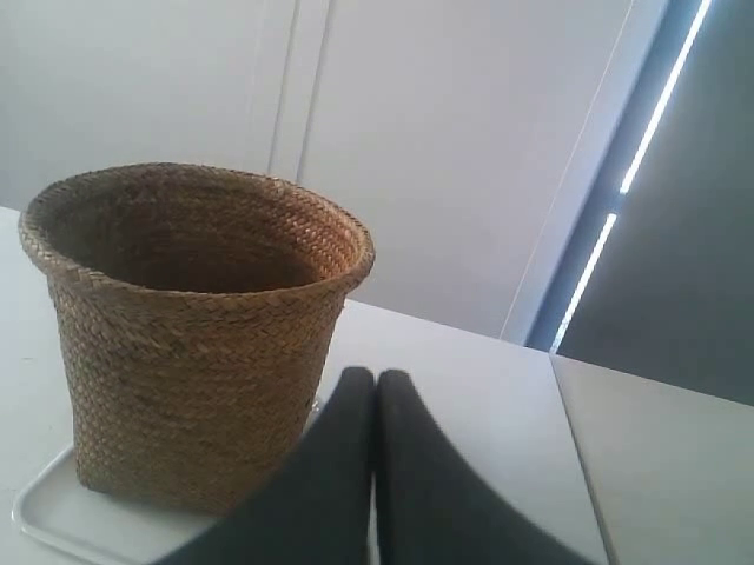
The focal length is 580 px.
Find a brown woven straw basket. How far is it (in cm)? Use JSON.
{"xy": [200, 281], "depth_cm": 61.8}
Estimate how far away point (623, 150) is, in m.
1.153
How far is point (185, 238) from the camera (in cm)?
59.3
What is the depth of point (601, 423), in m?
0.759
